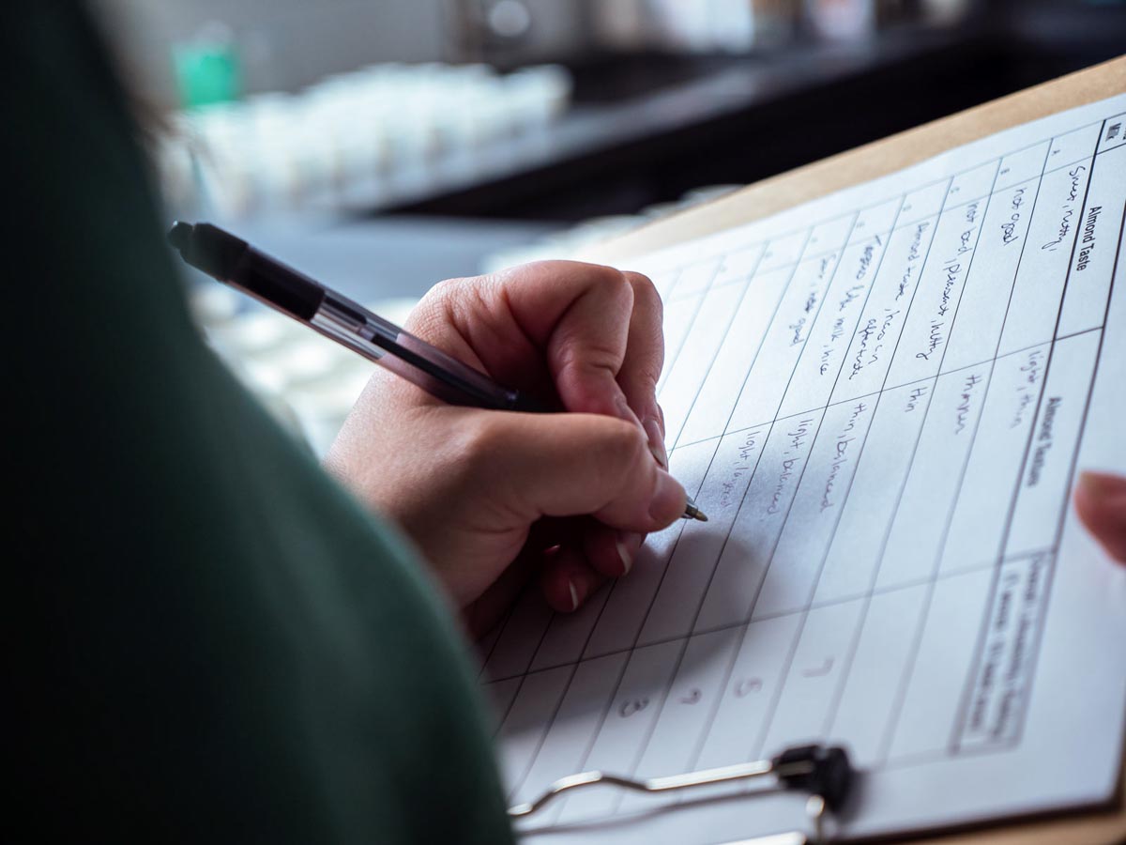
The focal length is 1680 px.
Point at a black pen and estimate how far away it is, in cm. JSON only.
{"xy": [348, 325], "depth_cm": 37.0}
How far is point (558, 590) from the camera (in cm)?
36.6
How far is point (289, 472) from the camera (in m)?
0.261
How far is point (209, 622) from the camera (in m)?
0.241
